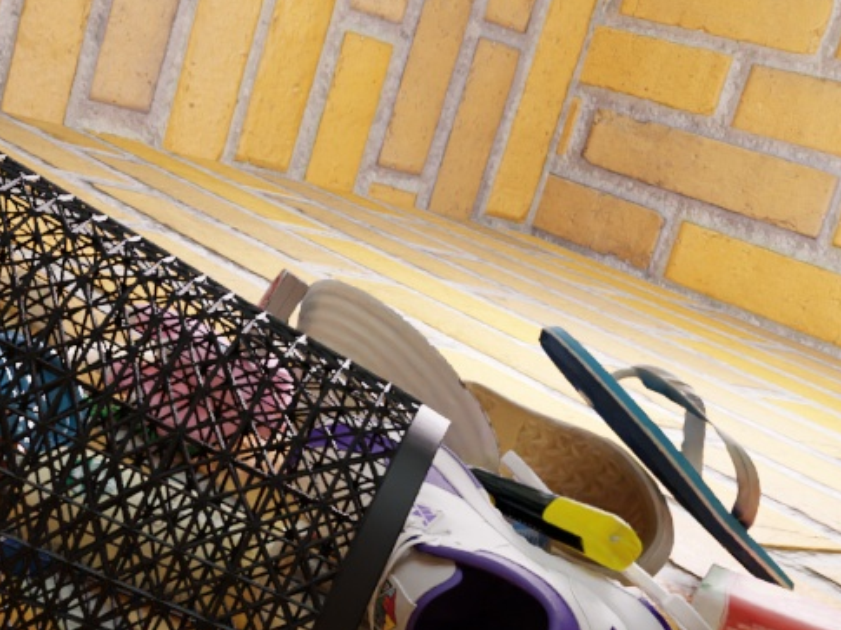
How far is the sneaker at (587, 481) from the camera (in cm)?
109.0
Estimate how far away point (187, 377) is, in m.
1.026
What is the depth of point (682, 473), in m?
1.022
